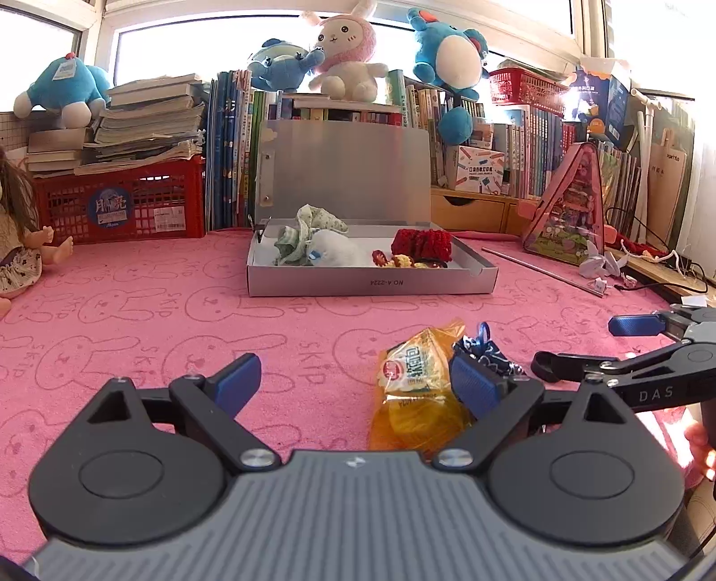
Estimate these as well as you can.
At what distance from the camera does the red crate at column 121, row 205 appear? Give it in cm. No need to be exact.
Approximately 49 cm.
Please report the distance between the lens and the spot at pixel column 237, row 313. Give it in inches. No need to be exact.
12 in, roughly.
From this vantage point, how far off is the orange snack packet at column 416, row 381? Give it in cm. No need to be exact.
It's about 18 cm away.
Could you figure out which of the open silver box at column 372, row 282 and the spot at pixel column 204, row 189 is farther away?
The spot at pixel column 204, row 189, I'd say.
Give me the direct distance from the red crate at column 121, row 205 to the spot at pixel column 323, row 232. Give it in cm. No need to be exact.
40 cm or so.
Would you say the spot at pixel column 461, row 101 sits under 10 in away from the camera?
no
